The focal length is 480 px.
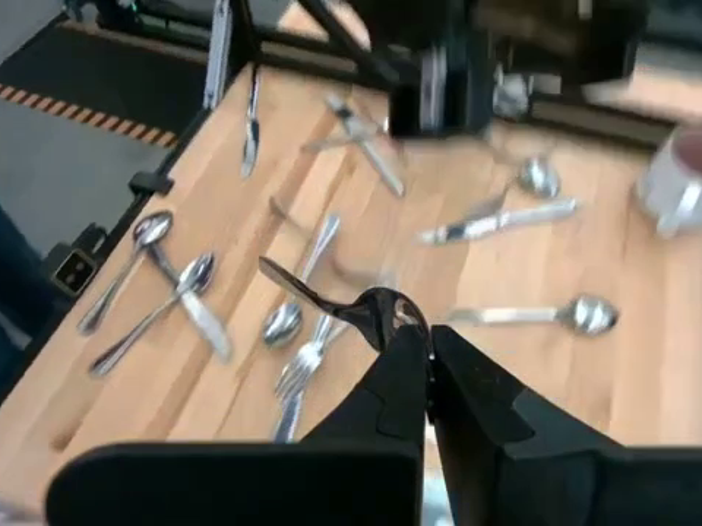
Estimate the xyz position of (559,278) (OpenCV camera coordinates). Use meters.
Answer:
(0.249, 0.018, 0.555)

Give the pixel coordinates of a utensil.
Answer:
[332, 303]

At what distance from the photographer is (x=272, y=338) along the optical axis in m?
0.524

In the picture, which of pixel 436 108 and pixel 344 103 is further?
pixel 344 103

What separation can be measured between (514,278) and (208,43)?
60.0 cm

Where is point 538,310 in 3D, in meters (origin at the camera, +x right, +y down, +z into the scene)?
(0.216, 0.055, 0.534)

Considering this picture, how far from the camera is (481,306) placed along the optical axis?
0.541 metres

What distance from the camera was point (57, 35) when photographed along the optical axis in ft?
7.676

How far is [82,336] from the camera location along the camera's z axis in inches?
21.50

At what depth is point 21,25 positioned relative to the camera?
2391 millimetres

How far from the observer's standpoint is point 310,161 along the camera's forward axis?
0.665 metres

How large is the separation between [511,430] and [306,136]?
2.189ft

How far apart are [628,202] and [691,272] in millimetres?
117

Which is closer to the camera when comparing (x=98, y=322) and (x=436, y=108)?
(x=436, y=108)

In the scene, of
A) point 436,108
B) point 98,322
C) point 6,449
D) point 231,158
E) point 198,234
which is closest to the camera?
point 436,108

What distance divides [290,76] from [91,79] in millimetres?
1832

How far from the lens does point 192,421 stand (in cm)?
49.2

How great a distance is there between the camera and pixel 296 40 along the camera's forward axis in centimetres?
77.1
